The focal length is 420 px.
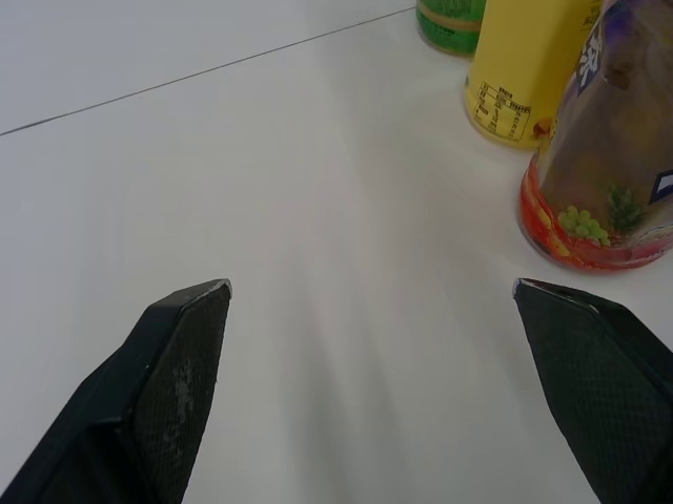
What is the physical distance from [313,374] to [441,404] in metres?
0.052

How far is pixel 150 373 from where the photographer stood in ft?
0.200

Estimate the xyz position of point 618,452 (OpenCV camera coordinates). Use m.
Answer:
(0.044, 0.031, 0.066)

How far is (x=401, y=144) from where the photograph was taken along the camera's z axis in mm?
221

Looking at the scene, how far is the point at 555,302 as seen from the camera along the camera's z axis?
85 millimetres

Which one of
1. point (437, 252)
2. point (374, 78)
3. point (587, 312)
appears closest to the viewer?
point (587, 312)

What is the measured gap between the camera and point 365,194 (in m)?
0.209

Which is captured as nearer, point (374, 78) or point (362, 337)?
point (362, 337)

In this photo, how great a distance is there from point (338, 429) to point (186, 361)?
0.104 m

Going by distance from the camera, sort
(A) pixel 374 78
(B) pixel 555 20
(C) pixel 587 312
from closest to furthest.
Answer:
(C) pixel 587 312
(B) pixel 555 20
(A) pixel 374 78

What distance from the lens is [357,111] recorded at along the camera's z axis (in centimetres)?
23.6

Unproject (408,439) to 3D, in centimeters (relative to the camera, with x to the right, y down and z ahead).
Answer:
(2.5, 6.9, 15.5)

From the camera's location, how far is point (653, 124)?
107mm

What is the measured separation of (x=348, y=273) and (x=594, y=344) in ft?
0.410

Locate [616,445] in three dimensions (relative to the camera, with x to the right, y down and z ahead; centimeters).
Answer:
(4.4, 3.1, 6.6)

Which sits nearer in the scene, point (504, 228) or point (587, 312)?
point (587, 312)

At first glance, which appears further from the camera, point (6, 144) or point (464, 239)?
point (6, 144)

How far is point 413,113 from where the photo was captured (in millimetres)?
230

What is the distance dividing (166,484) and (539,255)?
16.9 centimetres

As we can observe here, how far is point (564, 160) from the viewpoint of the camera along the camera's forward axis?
0.143 m

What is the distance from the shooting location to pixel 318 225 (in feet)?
0.669

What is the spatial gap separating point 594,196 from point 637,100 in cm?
3.9
